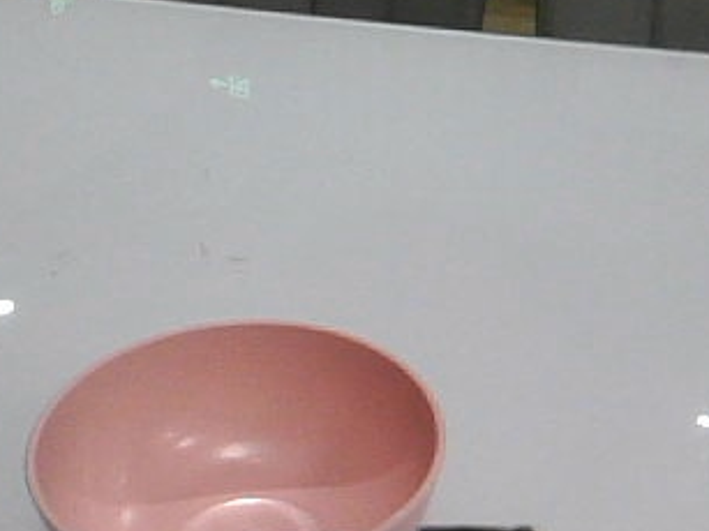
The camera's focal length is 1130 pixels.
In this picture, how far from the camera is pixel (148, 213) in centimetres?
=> It's roughly 63.2cm from the lens.
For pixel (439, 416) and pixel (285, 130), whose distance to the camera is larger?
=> The farther one is pixel (285, 130).
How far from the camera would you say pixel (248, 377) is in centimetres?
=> About 42.4cm from the camera.
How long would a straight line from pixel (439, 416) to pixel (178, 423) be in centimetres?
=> That's roughly 10.4cm.
